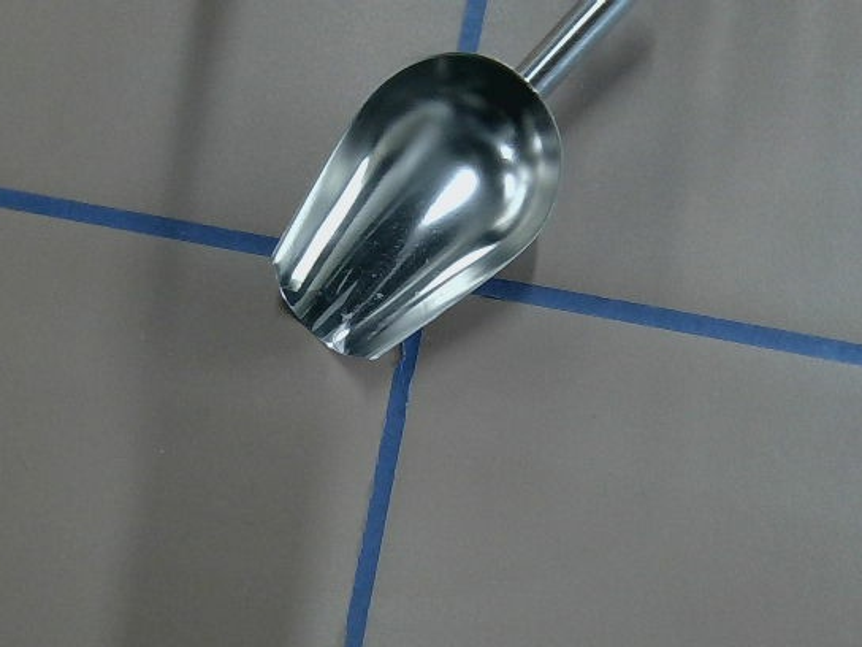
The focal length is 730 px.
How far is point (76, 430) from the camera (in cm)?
37.1
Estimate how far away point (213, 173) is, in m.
0.368
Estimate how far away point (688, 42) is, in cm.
35.8
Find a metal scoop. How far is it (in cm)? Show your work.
Pixel: (438, 183)
Edges: (369, 99), (546, 217)
Size in pixels = sqrt((546 - 369)^2 + (217 - 99)^2) = 213 px
True size: about 9.6 cm
Depth = focal length * true size / size in pixels = 730 * 9.6 / 213 = 32.9 cm
